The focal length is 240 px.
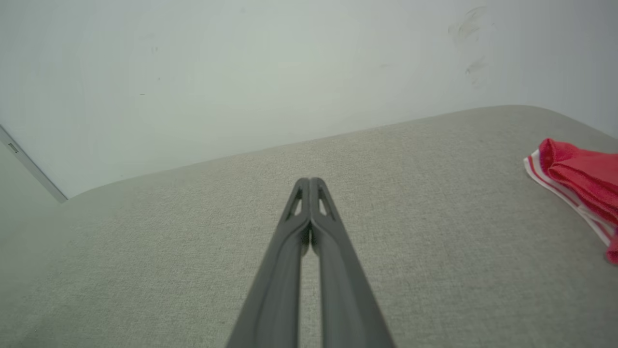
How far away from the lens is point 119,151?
761mm

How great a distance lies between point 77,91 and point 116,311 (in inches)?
29.26

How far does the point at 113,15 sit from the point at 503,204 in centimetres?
83.8

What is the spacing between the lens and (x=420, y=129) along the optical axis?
38.6cm

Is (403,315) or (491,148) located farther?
(491,148)

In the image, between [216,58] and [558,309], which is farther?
[216,58]

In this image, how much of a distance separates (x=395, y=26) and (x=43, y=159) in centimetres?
122.3

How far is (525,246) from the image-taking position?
0.182m

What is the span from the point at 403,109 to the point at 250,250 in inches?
21.19

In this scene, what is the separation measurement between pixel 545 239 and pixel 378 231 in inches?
5.19

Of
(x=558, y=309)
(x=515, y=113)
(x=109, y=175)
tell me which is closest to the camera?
(x=558, y=309)

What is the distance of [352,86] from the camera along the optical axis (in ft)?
1.948

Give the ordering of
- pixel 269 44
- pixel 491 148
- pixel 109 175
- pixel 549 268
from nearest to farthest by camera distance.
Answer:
1. pixel 549 268
2. pixel 491 148
3. pixel 269 44
4. pixel 109 175

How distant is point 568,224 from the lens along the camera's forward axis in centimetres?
18.7

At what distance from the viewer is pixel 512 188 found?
0.231 meters

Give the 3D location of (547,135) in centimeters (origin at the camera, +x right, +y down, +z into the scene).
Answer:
(31.3, -4.7, 29.5)

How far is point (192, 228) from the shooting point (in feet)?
0.993

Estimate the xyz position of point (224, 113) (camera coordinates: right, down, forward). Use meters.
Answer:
(-0.229, -0.161, 0.660)

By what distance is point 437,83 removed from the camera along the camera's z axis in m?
0.572

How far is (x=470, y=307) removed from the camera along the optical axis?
159 mm

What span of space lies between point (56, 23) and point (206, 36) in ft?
1.340

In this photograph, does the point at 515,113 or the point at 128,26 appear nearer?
the point at 515,113

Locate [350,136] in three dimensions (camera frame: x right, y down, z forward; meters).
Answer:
(0.080, -0.066, 0.440)
